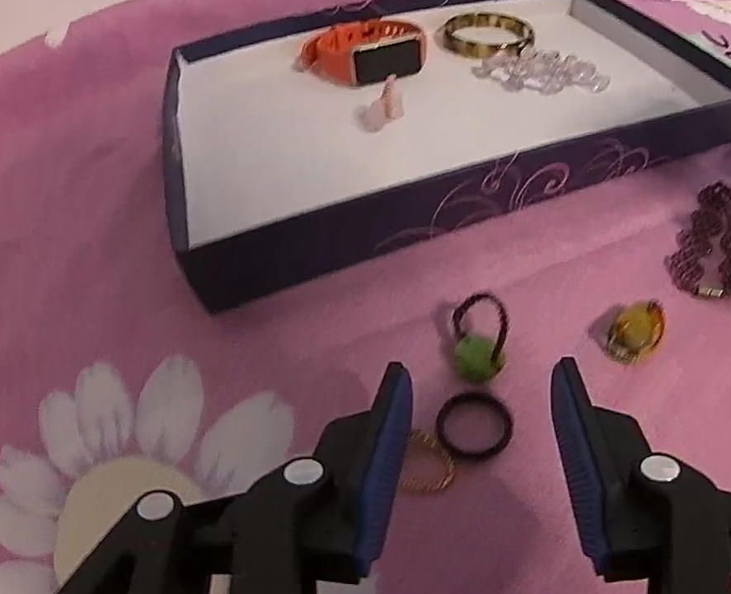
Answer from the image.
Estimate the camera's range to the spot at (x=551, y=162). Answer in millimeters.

180 mm from the camera.

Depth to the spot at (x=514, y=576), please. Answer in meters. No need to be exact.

It's roughly 0.12 m from the lens.

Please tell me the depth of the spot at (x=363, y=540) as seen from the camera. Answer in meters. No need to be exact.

The spot at (x=363, y=540) sits about 0.07 m away.

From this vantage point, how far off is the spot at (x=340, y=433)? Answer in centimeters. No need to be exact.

10 cm from the camera.

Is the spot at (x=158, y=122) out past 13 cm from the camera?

yes

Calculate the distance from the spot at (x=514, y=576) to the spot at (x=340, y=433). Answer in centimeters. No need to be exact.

Best guess: 7 cm.

